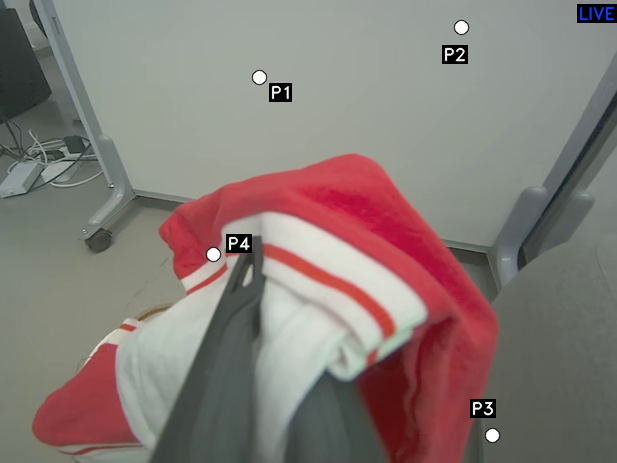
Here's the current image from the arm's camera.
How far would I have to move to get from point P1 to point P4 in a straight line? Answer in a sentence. The 3D distance between point P1 and point P4 comes to 516 millimeters.
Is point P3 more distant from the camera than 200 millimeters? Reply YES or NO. YES
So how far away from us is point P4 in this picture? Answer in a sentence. Point P4 has a depth from the camera of 145 millimeters.
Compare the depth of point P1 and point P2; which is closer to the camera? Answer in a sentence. Of point P2 and point P1, the one nearer the lens is point P2.
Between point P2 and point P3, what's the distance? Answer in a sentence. The Euclidean distance from point P2 to point P3 measures 538 millimeters.
